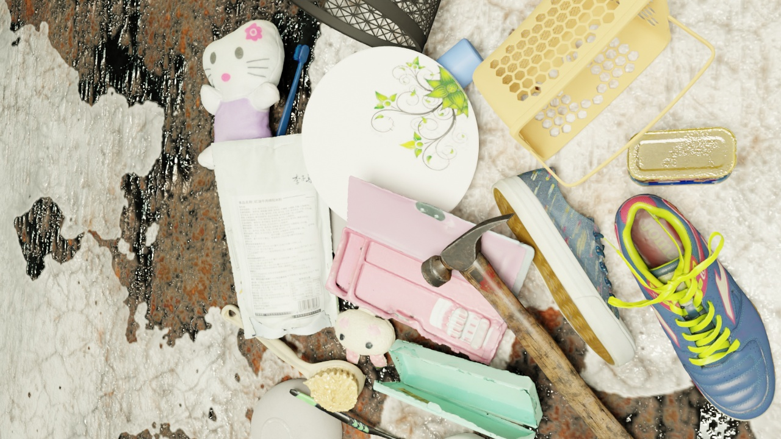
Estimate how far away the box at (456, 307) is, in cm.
67.3
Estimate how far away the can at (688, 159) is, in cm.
57.0
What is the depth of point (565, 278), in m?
0.567
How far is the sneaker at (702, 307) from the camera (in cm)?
55.0
